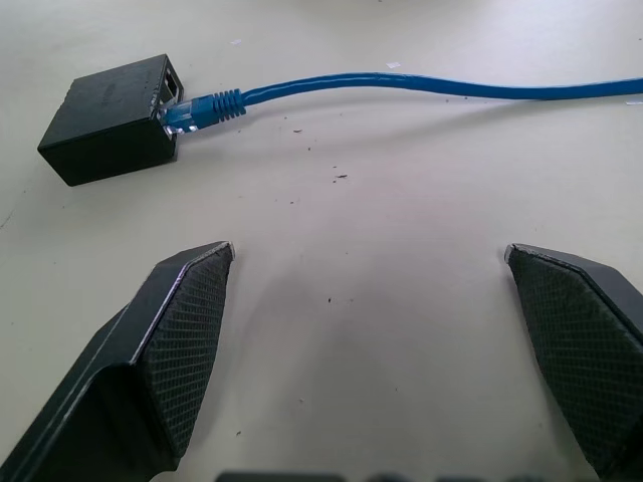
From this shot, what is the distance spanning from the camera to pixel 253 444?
84mm

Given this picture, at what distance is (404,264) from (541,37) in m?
0.121

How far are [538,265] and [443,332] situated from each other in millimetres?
26

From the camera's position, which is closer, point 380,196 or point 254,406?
point 254,406

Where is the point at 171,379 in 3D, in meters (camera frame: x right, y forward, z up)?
(-0.024, 0.066, -0.023)

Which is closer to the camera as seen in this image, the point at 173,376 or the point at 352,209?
the point at 173,376

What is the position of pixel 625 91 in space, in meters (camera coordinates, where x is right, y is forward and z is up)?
(0.104, 0.132, 0.050)

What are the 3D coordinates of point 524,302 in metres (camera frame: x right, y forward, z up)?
(0.048, 0.090, -0.014)

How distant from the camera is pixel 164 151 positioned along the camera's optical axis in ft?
0.464

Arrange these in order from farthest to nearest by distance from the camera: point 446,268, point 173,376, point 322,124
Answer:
point 322,124
point 446,268
point 173,376

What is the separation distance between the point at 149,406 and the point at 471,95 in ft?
0.434

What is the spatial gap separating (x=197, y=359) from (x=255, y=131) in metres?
0.096

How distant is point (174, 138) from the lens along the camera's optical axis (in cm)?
14.5

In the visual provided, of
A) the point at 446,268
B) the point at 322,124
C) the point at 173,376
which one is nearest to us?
the point at 173,376

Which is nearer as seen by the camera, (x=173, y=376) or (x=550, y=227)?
(x=173, y=376)

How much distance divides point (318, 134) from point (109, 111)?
74mm

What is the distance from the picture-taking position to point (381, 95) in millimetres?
145

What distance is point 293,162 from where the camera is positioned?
13.4 centimetres

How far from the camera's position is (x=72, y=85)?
15.1cm

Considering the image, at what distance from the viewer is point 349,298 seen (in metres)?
0.103

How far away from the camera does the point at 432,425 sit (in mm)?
83

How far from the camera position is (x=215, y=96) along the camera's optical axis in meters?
0.145

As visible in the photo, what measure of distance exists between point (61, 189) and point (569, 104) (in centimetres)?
18.2
